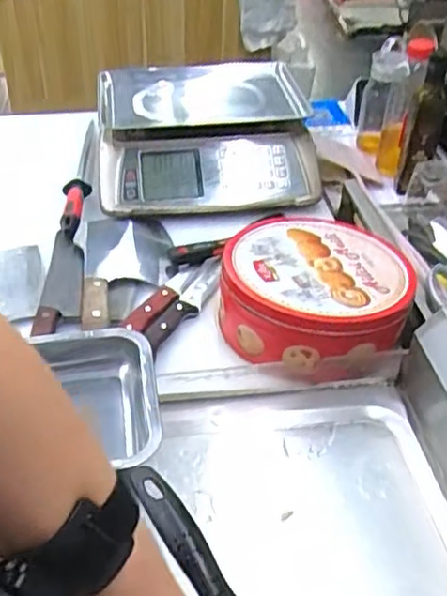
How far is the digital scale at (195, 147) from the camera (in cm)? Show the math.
Opposite edges: (98, 138), (312, 138)
Physical span: about 35.9 cm
Span in pixels = 312 - 98 = 214 px
Focal length: about 660 px
Depth = focal length * physical span / span in pixels = 660 * 35.9 / 214 = 110.7 cm
